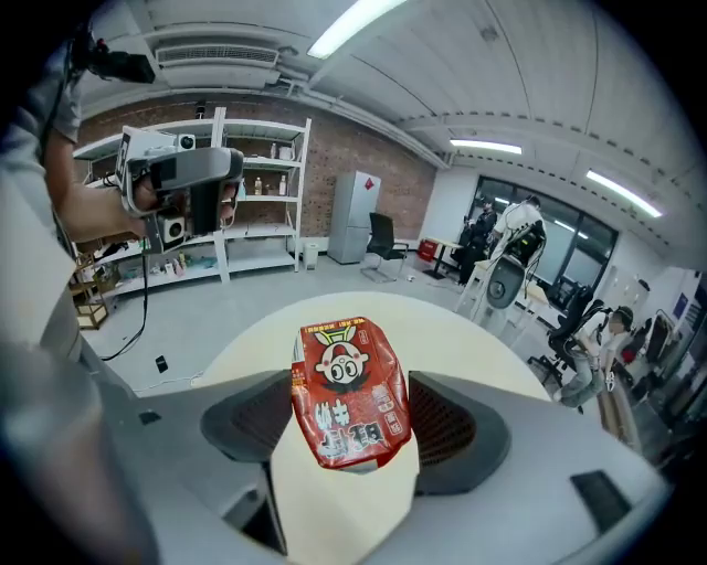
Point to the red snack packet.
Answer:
(349, 405)

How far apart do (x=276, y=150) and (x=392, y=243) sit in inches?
79.18

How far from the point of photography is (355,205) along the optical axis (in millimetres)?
2455

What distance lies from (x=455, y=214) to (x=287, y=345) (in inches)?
200.59

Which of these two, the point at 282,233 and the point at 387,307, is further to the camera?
the point at 282,233

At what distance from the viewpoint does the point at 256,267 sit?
2.06 m

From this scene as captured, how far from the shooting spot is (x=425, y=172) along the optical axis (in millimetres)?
3677

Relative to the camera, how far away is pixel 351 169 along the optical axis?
266.1 centimetres

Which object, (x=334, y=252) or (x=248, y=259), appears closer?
(x=248, y=259)

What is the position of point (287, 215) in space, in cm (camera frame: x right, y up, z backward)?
(-98.6, 120.3, -243.7)

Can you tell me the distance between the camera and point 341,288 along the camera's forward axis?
2.26 metres

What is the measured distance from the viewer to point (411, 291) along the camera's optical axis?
255.1 centimetres

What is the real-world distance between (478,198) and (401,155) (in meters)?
2.31

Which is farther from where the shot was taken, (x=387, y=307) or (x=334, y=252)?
(x=334, y=252)

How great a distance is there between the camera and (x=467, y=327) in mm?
601

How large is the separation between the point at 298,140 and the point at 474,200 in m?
4.32

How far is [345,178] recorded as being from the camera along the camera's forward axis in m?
2.38

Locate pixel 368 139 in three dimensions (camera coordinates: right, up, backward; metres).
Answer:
(0.353, 2.858, -2.493)
